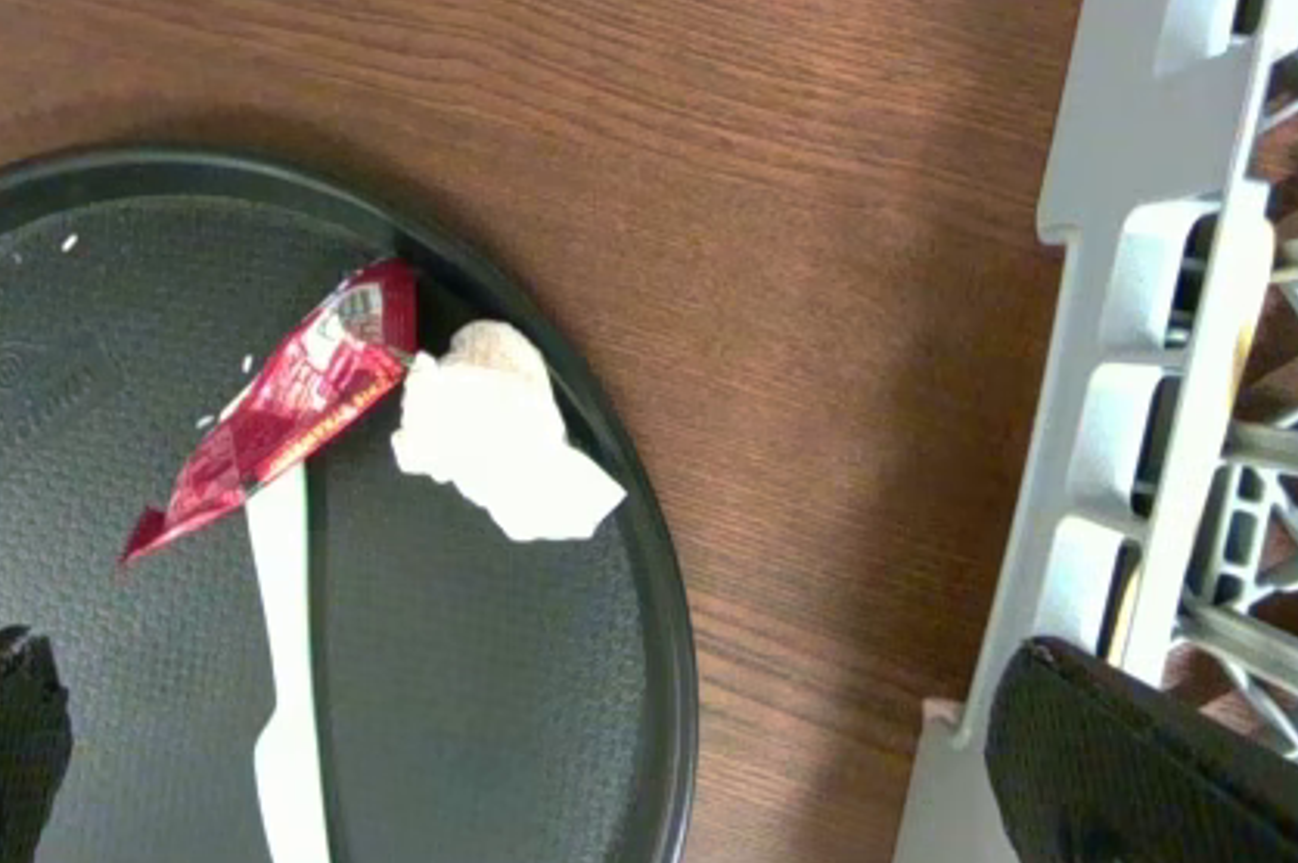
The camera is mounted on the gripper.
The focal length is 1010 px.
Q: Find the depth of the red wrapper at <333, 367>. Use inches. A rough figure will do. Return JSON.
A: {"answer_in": 12}
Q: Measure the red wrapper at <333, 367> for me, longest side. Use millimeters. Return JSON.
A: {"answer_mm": 135}
